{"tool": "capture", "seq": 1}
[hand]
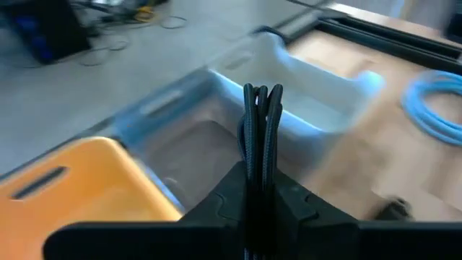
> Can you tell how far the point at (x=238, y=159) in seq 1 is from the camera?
313 millimetres
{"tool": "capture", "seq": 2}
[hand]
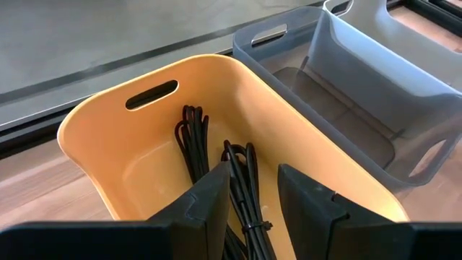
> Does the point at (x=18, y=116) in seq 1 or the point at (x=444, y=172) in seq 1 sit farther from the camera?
the point at (x=18, y=116) in seq 1
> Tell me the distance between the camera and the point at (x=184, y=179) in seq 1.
294 millimetres
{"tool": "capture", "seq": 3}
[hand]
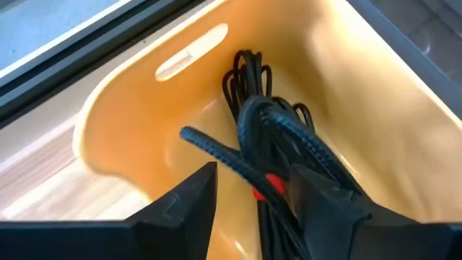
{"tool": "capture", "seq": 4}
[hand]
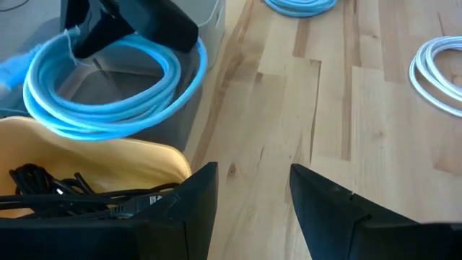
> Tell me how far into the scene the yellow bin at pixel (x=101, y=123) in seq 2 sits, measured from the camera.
175 millimetres
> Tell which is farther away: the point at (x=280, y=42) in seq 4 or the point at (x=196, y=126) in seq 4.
the point at (x=280, y=42) in seq 4
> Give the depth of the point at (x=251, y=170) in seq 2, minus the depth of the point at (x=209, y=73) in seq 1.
-112 millimetres
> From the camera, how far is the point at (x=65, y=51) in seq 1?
2266 millimetres
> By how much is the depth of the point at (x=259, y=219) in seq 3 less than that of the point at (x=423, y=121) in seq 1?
185 millimetres
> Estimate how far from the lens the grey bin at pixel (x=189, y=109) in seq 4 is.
304 millimetres
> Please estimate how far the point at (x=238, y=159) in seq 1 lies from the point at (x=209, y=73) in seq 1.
123 millimetres
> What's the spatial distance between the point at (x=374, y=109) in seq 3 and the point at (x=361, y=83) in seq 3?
19 millimetres
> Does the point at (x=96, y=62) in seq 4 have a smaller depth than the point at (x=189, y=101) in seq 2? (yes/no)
no
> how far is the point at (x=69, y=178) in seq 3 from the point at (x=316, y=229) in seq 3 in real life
172 millimetres
